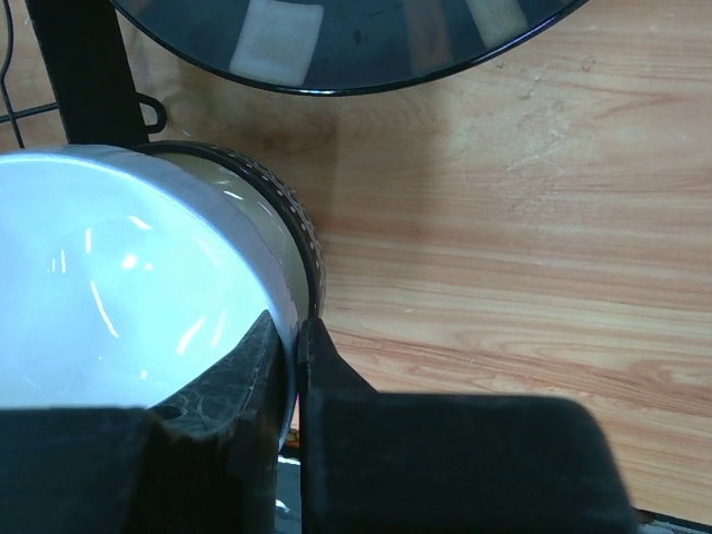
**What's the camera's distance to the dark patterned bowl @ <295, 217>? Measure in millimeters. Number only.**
170

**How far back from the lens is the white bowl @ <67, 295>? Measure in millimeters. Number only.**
159

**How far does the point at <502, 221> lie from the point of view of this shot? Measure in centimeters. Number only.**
21.1

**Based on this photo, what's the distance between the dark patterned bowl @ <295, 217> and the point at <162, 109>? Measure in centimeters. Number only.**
10.5

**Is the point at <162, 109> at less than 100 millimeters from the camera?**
no

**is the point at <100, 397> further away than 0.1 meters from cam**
yes

